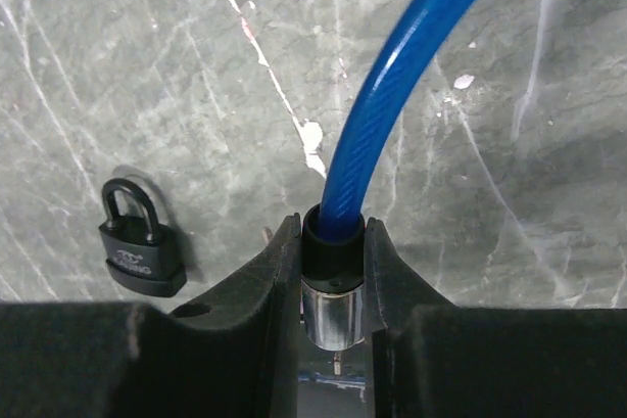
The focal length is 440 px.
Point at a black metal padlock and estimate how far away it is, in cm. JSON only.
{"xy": [144, 260], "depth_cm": 29.8}
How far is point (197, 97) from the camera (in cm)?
23.3
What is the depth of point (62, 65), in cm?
25.5
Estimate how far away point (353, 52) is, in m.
0.188
